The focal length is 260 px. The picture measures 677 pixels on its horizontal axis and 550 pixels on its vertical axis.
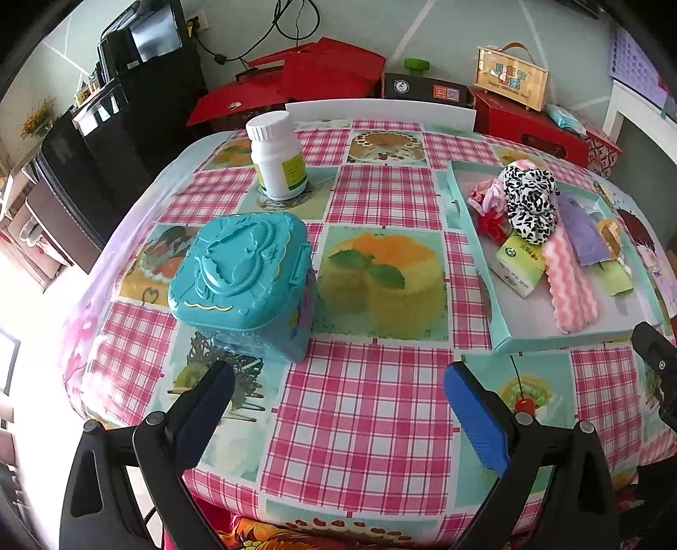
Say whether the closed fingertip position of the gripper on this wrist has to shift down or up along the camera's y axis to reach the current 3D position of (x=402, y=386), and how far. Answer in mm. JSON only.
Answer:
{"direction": "down", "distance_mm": 32}

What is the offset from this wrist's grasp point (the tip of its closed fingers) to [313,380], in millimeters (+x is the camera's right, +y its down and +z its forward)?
(-17, 30, 49)

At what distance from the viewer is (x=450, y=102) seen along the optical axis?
1.273 ft

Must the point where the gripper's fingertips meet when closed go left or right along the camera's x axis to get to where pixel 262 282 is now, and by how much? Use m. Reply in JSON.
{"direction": "left", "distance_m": 0.037}

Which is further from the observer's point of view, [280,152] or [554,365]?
[280,152]

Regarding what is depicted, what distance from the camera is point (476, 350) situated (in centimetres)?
17.6

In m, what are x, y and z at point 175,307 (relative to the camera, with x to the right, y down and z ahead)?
(-0.091, 0.009, 0.125)

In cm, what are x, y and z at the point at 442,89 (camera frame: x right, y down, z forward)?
(21.1, -40.5, 37.4)

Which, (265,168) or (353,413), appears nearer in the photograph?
(353,413)

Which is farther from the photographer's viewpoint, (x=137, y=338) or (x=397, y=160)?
(x=397, y=160)

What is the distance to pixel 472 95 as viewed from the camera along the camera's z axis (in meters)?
0.373

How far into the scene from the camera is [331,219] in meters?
0.265

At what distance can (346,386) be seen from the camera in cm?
17.4

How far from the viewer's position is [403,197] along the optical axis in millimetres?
277

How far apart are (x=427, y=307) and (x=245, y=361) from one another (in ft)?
0.499

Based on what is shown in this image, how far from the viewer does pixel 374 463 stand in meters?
0.140

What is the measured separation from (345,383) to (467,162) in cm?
28.4

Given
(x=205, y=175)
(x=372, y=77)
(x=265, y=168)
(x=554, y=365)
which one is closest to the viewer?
(x=554, y=365)

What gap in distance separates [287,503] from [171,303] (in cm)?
14.6

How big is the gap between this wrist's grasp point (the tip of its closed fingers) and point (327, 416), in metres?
0.060

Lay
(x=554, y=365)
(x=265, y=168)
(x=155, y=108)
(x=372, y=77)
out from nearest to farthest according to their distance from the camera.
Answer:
1. (x=554, y=365)
2. (x=265, y=168)
3. (x=372, y=77)
4. (x=155, y=108)

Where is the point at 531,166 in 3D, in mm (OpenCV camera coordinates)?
(212, -136, 201)

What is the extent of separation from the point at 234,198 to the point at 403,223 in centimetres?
21.8

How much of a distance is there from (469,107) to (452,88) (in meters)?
0.054

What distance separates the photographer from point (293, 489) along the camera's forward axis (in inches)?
5.20

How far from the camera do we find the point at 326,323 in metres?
0.204

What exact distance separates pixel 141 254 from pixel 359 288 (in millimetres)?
280
